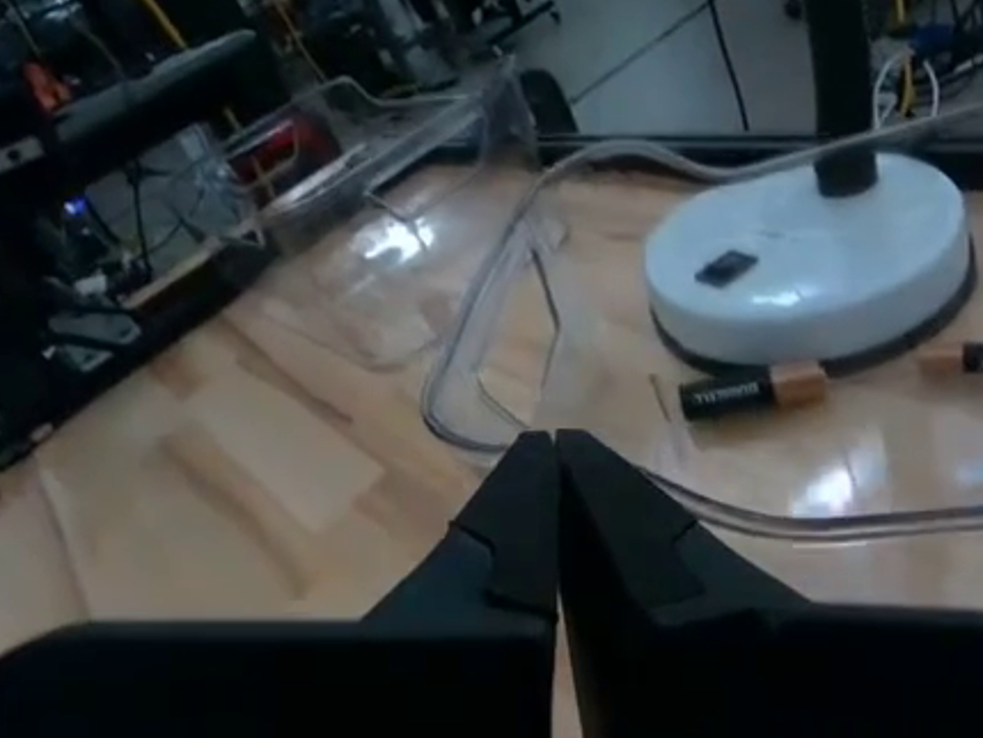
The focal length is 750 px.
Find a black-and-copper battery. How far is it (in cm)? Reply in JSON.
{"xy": [787, 386], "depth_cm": 26.1}
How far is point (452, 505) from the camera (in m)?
0.30
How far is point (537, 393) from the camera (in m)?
0.33
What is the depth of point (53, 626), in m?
0.34
